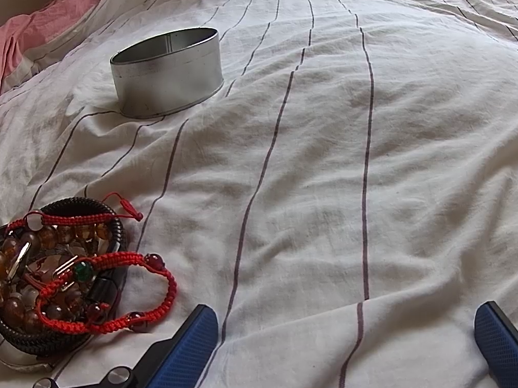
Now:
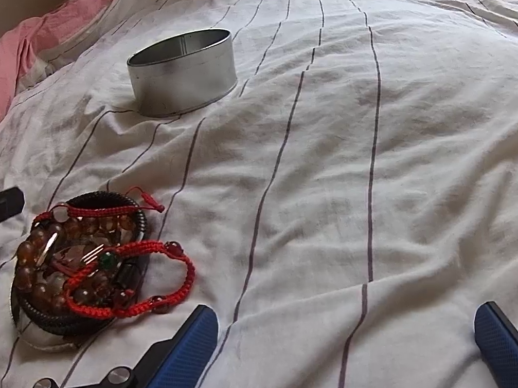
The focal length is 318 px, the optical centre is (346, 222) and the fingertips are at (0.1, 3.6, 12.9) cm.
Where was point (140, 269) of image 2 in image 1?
[116, 283]
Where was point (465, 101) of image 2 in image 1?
[461, 105]
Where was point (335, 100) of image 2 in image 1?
[326, 102]
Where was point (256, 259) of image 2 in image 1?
[242, 274]
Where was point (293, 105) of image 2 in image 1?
[282, 107]
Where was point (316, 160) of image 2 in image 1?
[306, 165]
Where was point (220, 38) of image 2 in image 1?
[207, 36]
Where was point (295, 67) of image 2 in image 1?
[283, 68]
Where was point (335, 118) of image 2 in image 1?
[326, 121]
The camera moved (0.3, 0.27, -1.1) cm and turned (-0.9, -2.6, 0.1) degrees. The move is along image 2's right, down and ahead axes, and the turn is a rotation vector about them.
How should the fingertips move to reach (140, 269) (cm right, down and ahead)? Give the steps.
In image 1: (116, 283)
Lens distortion: too large to triangulate
Depth ≈ 11.6 cm
Right of the camera ≈ -9.0 cm
Down from the camera ≈ 2.1 cm
From the fingertips = (right, down, depth) − fingertips = (-9.0, 2.1, 11.6) − (0.1, 3.6, 12.9) = (-9.1, -1.5, -1.3) cm
Would closing now pinch that exact spot? no
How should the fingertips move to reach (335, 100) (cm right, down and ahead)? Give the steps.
In image 1: (326, 102)
Lens distortion: small
Without the rotation = (326, 102) rotated by (0.9, 2.6, -0.1) degrees = (340, 97)
Parallax in x = 340 − 335 = 5 px, too small to triangulate
Depth ≈ 19.6 cm
Right of the camera ≈ -0.8 cm
Down from the camera ≈ -7.9 cm
From the fingertips = (right, down, depth) − fingertips = (-0.8, -7.9, 19.6) − (0.1, 3.6, 12.9) = (-0.9, -11.5, 6.7) cm
Would closing now pinch that exact spot? no
